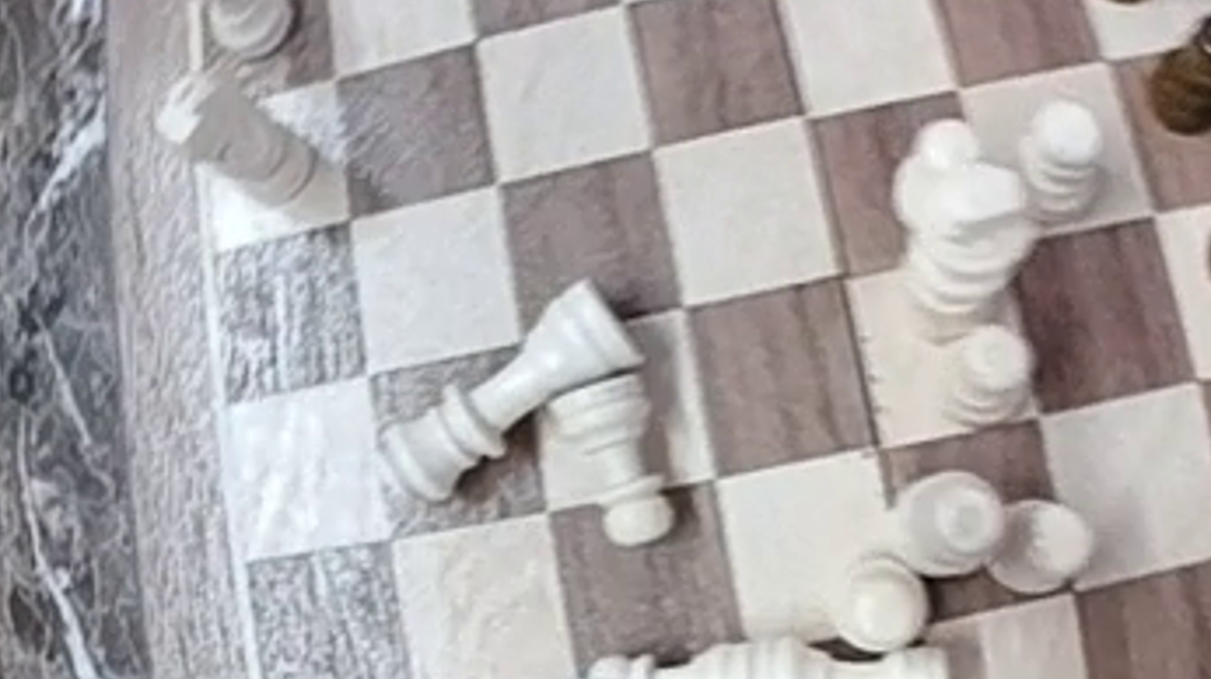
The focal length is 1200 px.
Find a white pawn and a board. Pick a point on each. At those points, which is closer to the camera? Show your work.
White pawn: pixel (600, 418), depth ≈ 19.5 cm
Board: pixel (631, 36), depth ≈ 22.3 cm
Compare the depths: 19.5 < 22.3
Closer: white pawn
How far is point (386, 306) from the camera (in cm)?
22.2
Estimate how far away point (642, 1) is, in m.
0.225
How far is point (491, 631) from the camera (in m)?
0.207
